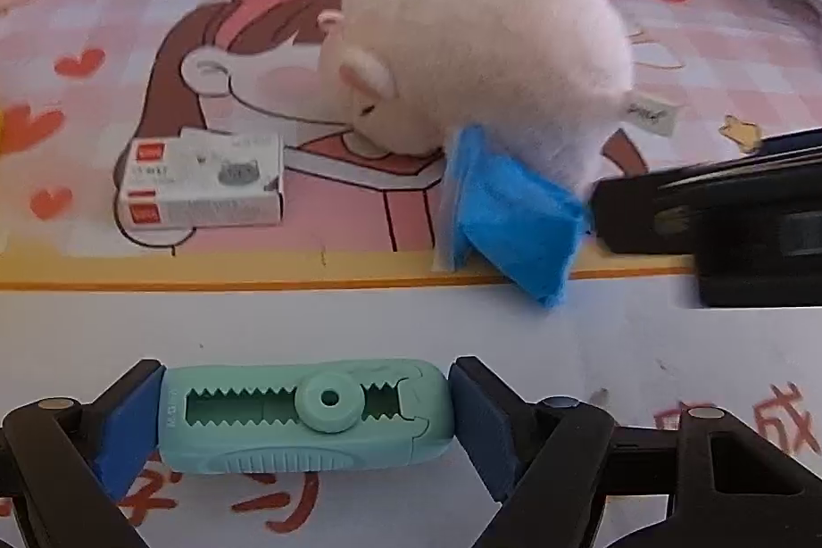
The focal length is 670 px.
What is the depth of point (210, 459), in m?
0.128
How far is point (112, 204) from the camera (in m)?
0.231
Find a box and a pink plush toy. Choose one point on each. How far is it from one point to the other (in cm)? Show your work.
Box: at (199, 177), depth ≈ 21.8 cm
Pink plush toy: at (516, 47), depth ≈ 19.0 cm
Gap across the image ≈ 10.5 cm
Depth gap = 21.8 - 19.0 = 2.8 cm
Straight-line distance = √(gap across the image² + depth gap²) = √(10.5² + 2.8²) = 10.9 cm
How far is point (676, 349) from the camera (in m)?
0.186
